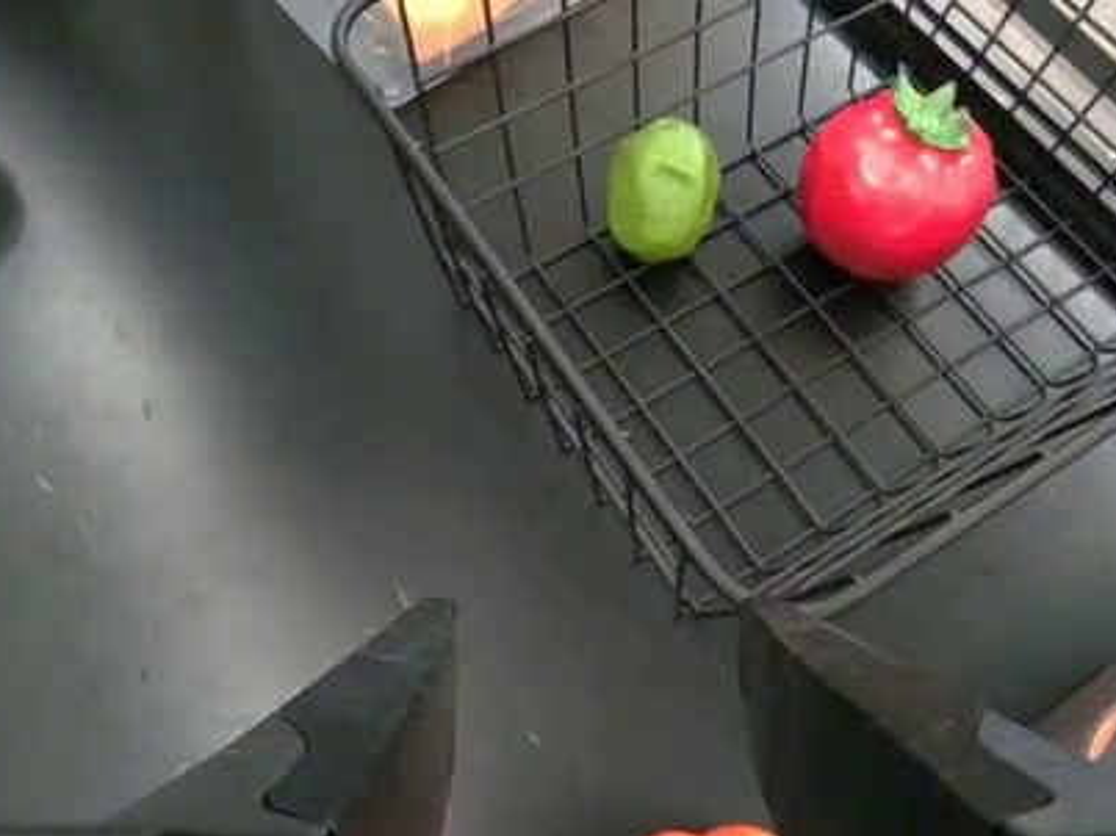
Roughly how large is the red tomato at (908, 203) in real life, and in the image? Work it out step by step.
True span ≈ 6.7 cm
Edges: (845, 108), (946, 260)
Apparent span = √((946 − 845)² + (260 − 108)²) = 182 px
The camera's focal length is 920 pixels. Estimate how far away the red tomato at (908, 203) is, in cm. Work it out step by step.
Distance from the camera = focal length × true span ÷ apparent span = 920 × 6.7 ÷ 182 = 33.9 cm
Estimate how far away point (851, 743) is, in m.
0.078
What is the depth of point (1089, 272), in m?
0.374
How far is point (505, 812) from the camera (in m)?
0.299
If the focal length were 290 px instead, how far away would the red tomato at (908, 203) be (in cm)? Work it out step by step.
Distance from the camera = focal length × true span ÷ apparent span = 290 × 6.7 ÷ 182 = 10.7 cm
